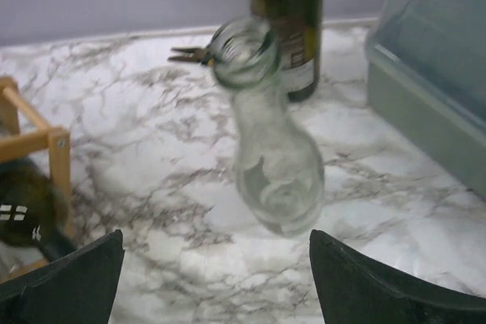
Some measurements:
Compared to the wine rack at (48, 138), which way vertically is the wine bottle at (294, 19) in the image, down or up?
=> Up.
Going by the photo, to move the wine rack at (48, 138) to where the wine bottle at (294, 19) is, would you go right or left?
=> Right.
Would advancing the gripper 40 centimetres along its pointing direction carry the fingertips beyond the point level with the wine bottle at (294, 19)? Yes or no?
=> Yes.
